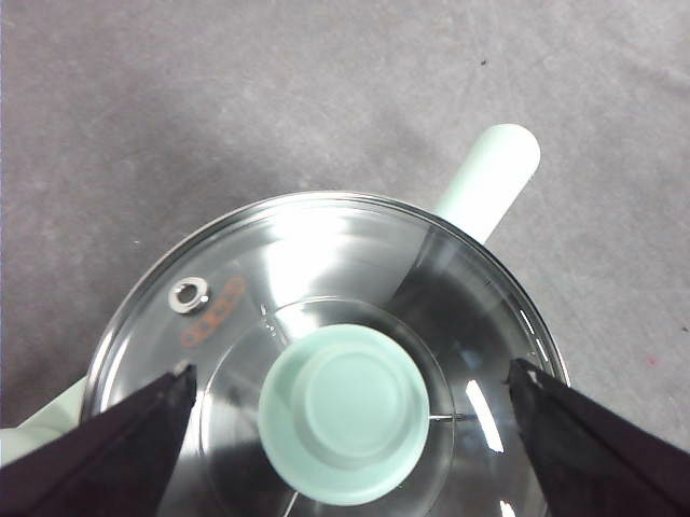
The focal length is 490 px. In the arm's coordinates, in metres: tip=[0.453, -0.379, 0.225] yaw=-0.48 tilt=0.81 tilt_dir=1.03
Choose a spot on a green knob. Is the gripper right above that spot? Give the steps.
Green knob: at (345, 414)
Going straight down, the gripper lands at: (357, 376)
Gap right in the picture ≈ -0.003 m
Gap up in the picture ≈ -0.009 m
Picture right, in the arm's axes = (cos(yaw), sin(yaw)) = (cos(-0.48), sin(-0.48)) = (0.887, -0.462)
Picture up, in the arm's axes = (-sin(yaw), cos(yaw)) = (0.462, 0.887)
Move = gap right × picture right + gap up × picture up = -0.003 × (0.887, -0.462) + (-0.009) × (0.462, 0.887) = (-0.007, -0.007) m
Goal = tip + move = (0.453, -0.379) + (-0.007, -0.007) = (0.446, -0.386) m
Distance to move = √((-0.007)² + (-0.007)²) = 0.010 m
Lined up (within 0.02 m)? 0.010 < 0.02, so yes
